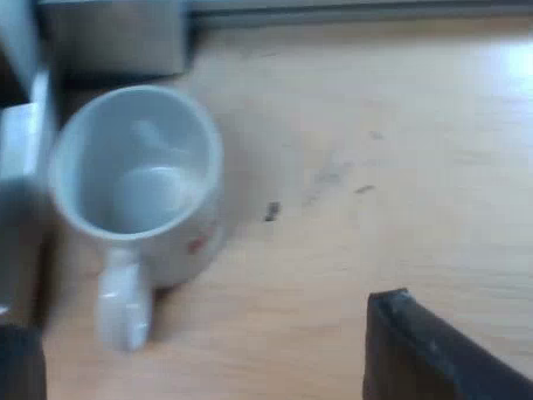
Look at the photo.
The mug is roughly 0.071 m across.
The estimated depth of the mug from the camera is 0.428 m.
